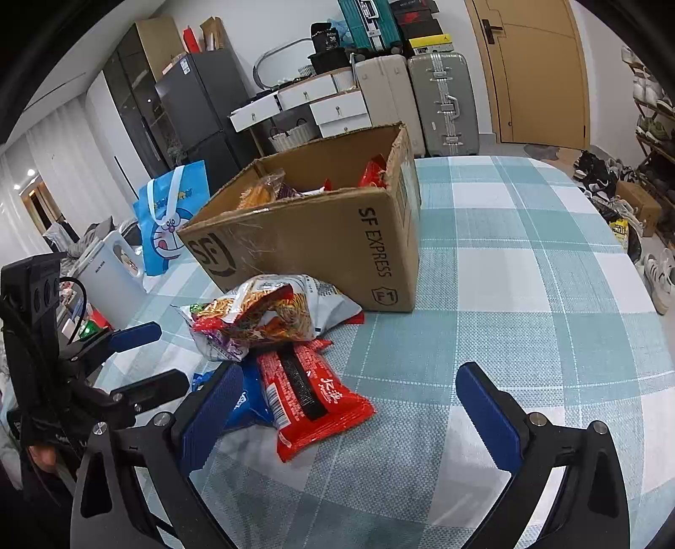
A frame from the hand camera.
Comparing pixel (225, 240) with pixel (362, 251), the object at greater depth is pixel (225, 240).
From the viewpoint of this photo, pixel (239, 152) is 1.77 m away.
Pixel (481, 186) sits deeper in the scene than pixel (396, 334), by 0.11 m.
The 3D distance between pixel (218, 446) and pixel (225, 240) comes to 0.16 m.
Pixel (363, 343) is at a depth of 0.19 m.
